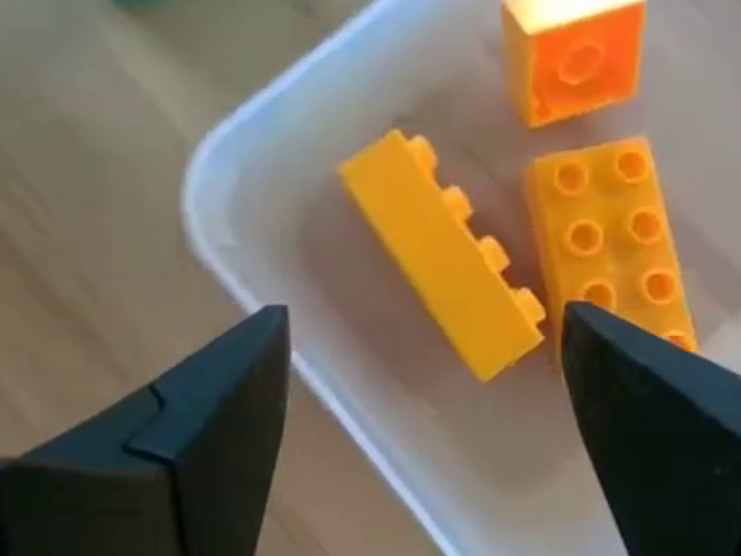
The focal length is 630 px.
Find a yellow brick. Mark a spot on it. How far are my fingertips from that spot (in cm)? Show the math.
Where the fingertips would meet: at (434, 329), depth ≈ 10.9 cm
Yellow brick: at (487, 315), depth ≈ 15.6 cm
Forward = object depth - fingertip depth = 15.6 - 10.9 = 4.7 cm
Right of the fingertips ≈ 1.8 cm
Down from the fingertips ≈ 0.5 cm
Total distance = sqrt(forward^2 + right^2 + down^2) = sqrt(4.7^2 + 1.8^2 + 0.5^2) = 5.1 cm
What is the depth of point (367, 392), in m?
0.185
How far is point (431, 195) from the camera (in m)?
0.162
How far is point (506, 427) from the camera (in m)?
0.183
